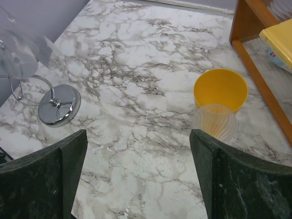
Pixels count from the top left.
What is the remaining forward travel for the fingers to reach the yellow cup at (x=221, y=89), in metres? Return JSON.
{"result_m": 0.15}
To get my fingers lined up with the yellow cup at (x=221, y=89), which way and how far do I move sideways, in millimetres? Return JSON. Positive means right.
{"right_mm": 142}
